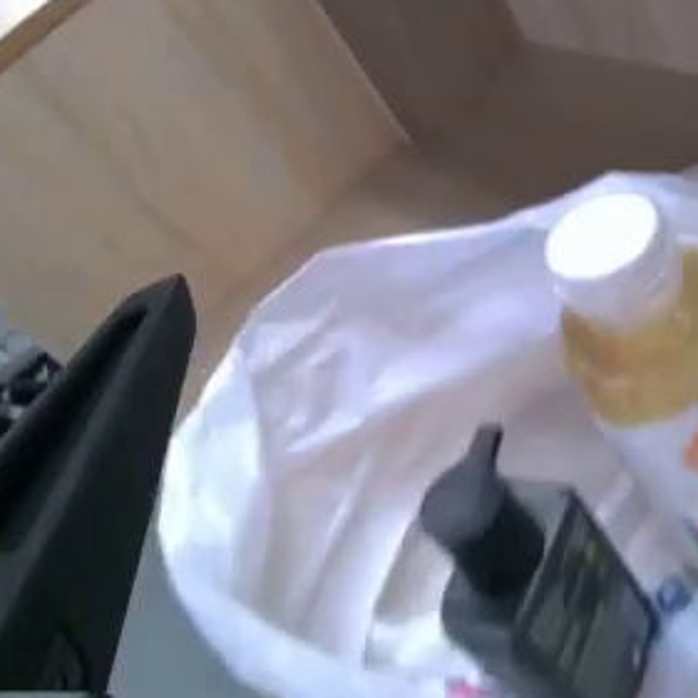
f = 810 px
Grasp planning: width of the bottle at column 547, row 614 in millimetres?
Approximately 69mm

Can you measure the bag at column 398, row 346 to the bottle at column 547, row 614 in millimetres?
Approximately 169mm

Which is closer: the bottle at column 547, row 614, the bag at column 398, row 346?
The bottle

